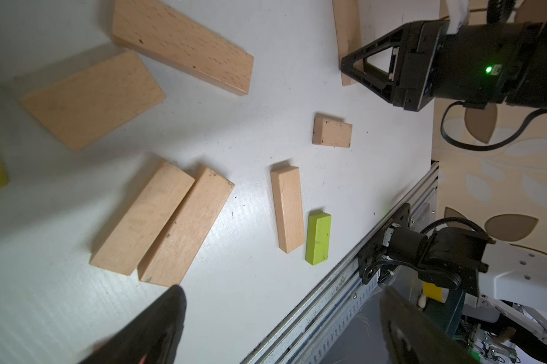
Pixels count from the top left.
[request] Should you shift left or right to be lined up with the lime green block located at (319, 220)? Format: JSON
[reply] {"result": "right"}
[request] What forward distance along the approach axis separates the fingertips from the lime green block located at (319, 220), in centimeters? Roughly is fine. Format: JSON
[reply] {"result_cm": 14}
